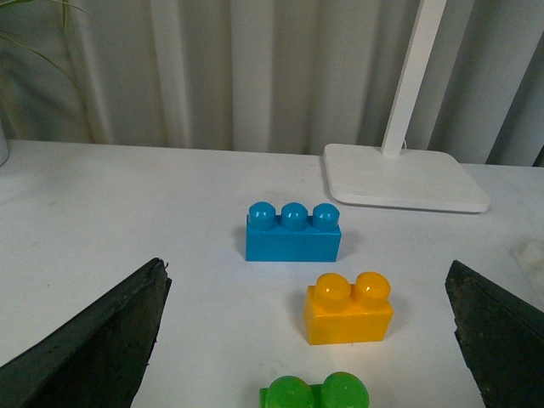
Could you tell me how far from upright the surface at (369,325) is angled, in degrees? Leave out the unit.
0
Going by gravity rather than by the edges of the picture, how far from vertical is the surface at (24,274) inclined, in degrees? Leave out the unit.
90
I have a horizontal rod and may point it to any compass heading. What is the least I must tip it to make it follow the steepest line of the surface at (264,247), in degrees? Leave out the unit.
87
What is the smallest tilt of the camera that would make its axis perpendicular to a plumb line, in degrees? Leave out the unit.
33
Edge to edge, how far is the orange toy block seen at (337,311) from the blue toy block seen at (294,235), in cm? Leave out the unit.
7
